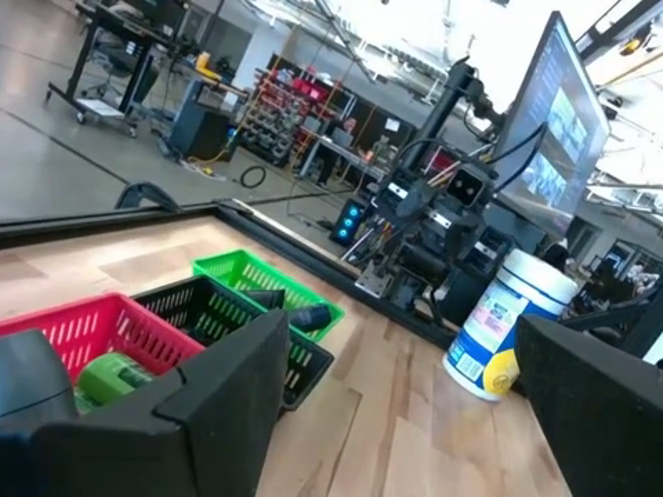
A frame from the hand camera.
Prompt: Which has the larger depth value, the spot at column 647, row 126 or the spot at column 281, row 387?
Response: the spot at column 647, row 126

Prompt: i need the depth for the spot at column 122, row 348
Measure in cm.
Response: 35.0 centimeters

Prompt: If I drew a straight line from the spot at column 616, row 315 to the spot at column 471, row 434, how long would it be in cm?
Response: 30.1 centimeters

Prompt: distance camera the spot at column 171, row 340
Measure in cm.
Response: 34.0 centimeters

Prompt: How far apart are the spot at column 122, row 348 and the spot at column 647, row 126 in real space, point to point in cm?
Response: 379.8 centimeters

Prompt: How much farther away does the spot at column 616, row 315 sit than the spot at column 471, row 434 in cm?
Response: 12.0 centimeters

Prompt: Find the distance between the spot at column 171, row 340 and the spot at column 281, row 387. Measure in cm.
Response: 26.6 centimeters

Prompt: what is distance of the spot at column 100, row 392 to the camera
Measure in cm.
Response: 28.0 centimeters

